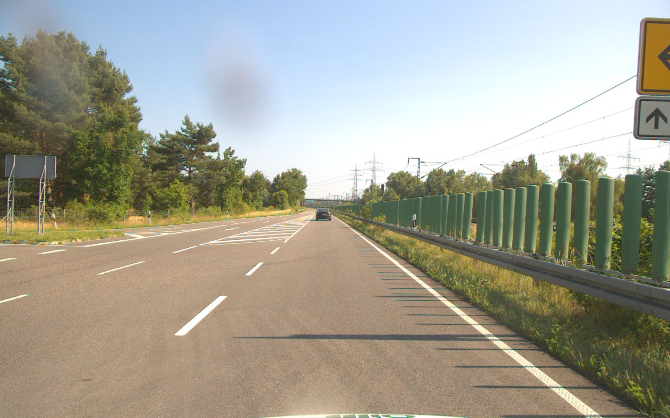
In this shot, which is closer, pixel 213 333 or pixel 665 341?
pixel 665 341

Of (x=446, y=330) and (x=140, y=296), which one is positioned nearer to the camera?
(x=446, y=330)

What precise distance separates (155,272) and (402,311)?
693 cm

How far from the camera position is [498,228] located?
1237 cm

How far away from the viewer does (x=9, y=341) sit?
6.42m

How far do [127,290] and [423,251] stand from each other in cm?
1073

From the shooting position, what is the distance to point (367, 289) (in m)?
10.5

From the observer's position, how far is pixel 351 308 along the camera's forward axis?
867 centimetres

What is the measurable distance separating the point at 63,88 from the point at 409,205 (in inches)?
1209

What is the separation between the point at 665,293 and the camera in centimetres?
571

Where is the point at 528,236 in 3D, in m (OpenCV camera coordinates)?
(3.48, 0.55, 10.42)

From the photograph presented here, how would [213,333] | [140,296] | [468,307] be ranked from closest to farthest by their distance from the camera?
[213,333] < [468,307] < [140,296]

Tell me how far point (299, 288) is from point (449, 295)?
9.22ft

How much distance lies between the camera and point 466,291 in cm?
1010

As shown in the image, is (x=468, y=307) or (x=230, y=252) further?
(x=230, y=252)

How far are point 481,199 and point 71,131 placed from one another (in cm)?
3535

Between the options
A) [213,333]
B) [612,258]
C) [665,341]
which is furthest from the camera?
[612,258]

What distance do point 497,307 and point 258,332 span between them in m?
3.69

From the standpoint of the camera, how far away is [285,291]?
10.4m

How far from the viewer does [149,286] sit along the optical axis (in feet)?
35.8

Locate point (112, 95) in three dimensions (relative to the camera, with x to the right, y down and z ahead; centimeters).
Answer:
(-1992, -921, 4932)

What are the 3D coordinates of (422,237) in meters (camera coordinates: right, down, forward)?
(2.86, 1.07, 19.58)

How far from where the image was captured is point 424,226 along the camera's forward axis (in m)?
21.1
